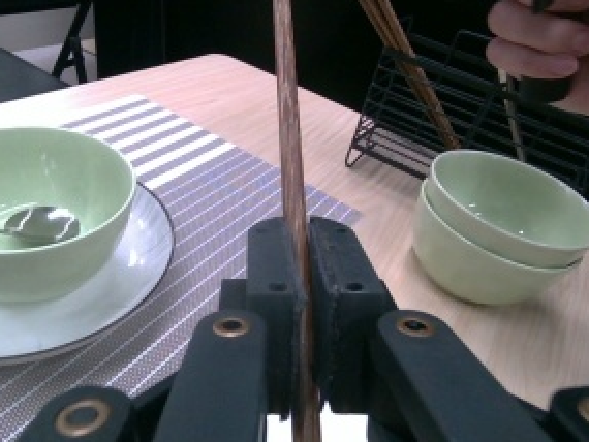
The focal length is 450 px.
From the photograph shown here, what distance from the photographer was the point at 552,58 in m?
0.233

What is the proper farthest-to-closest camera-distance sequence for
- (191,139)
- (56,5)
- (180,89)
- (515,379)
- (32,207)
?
(56,5)
(180,89)
(191,139)
(515,379)
(32,207)

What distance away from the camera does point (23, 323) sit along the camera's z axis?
0.799ft

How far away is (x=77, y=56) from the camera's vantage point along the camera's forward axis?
3.232 ft

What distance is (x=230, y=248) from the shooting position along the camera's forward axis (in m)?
0.344

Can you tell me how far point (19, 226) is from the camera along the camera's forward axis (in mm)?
260

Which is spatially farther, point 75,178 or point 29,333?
point 75,178

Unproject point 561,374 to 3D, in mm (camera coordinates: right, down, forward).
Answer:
(186, 108, 328)

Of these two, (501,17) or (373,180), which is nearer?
(501,17)

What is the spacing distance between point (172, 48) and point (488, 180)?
1407 millimetres

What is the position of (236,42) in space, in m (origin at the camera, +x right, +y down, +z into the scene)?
(-0.185, -0.564, 1.408)

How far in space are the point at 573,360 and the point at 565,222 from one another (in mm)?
103

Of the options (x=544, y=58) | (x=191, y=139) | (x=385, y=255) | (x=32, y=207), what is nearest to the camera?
(x=544, y=58)

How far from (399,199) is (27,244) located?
33.9 cm

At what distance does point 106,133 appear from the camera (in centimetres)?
42.8

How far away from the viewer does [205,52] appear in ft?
4.876

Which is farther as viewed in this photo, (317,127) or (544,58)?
(317,127)

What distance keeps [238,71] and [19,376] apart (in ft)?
1.704

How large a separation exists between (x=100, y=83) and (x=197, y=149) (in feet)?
0.564

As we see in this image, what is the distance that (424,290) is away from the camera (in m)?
0.362

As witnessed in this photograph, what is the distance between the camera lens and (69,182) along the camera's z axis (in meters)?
0.295

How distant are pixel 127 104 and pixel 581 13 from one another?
0.415 m

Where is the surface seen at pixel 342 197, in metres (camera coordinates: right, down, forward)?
(0.045, -0.023, 0.440)
